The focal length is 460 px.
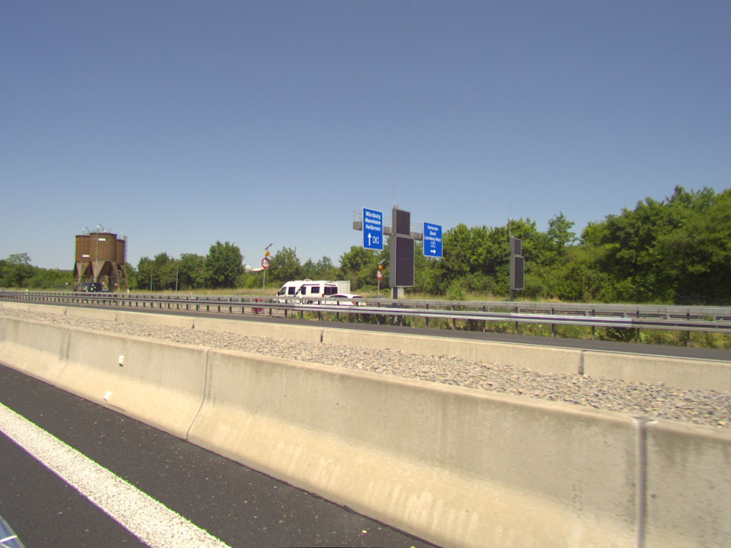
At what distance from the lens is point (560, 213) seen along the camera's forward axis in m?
57.2

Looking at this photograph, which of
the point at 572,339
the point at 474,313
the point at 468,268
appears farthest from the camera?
the point at 468,268

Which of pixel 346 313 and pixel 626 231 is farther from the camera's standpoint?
pixel 626 231

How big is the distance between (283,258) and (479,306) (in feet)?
175

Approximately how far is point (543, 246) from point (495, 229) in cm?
627

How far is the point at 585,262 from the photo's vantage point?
50834mm

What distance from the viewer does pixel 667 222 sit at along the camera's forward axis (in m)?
45.1

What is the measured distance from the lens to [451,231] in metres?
70.0

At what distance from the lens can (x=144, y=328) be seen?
29.5 feet

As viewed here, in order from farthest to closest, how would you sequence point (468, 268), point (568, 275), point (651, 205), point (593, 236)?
point (468, 268) → point (593, 236) → point (568, 275) → point (651, 205)

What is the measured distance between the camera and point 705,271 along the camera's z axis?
40.2 meters

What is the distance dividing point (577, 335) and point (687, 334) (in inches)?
136

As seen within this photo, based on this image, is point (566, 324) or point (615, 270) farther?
point (615, 270)

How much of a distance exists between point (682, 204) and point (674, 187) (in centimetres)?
294

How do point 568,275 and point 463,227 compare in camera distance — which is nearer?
point 568,275

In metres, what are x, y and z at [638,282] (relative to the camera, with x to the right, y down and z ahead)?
(26.40, 0.77, 46.31)

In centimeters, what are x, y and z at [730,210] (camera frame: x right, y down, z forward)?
(3055, -520, 4063)

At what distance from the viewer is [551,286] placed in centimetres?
5301

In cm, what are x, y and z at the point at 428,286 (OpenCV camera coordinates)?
(944, 180, 7024)

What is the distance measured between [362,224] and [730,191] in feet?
115

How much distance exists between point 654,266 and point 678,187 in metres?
8.66

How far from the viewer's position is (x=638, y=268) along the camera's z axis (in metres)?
46.6

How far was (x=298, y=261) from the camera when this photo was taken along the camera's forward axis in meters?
72.2
